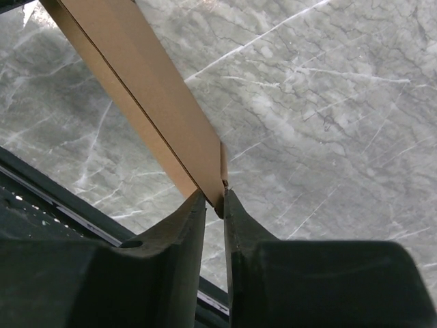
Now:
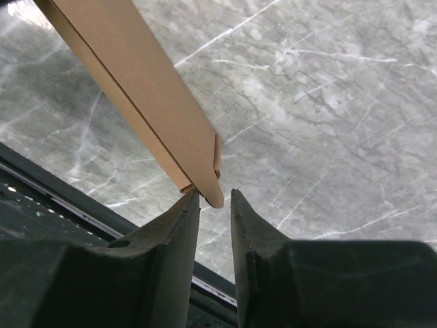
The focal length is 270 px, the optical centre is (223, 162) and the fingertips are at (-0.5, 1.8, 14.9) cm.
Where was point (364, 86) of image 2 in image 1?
[376, 106]
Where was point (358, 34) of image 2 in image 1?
[370, 54]
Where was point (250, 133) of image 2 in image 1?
[258, 150]
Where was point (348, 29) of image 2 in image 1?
[361, 49]
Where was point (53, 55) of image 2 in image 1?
[64, 68]
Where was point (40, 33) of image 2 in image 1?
[52, 47]
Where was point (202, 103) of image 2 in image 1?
[210, 118]
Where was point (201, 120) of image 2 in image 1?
[209, 131]
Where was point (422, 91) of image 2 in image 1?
[435, 112]
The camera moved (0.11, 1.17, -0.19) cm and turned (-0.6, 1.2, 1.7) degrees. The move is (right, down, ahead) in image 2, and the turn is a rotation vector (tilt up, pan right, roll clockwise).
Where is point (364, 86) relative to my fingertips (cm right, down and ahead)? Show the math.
Match in image 1: (376, 106)
Lens distortion: small
Corrected for the turn = (376, 106) rotated by (0.6, -1.2, -1.7) degrees = (367, 99)
Shift in y = 99 − 86 = 13 px
Pixels from centre = 99 − 162 = -63 px
Depth = (focal length × move down − pixels from centre × move ahead) ÷ shift = (270 × 1.17 − (-63) × (-0.19)) ÷ 13 = (315.9 − 11.97) ÷ 13 = 303.93 ÷ 13 = 23.4 cm
Right of the camera ≈ 12.4 cm
Down from the camera ≈ -6.7 cm
From the fingertips = (right, down, depth) − fingertips = (12.4, -6.7, 23.4) − (-0.5, 1.8, 14.9) = (12.9, -8.5, 8.5) cm
Would closing now pinch that exact spot? no
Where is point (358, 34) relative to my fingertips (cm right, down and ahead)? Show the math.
Match in image 1: (370, 54)
Lens distortion: small
Corrected for the turn = (370, 54) rotated by (0.6, -1.2, -1.7) degrees = (360, 48)
Shift in y = 48 − 34 = 14 px
Pixels from centre = 48 − 162 = -114 px
Depth = (focal length × move down − pixels from centre × move ahead) ÷ shift = (270 × 1.17 − (-114) × (-0.19)) ÷ 14 = (315.9 − 21.66) ÷ 14 = 294.24 ÷ 14 = 21.0 cm
Right of the camera ≈ 10.6 cm
Down from the camera ≈ -10.1 cm
From the fingertips = (right, down, depth) − fingertips = (10.6, -10.1, 21.0) − (-0.5, 1.8, 14.9) = (11.1, -11.9, 6.1) cm
Would closing now pinch that exact spot? no
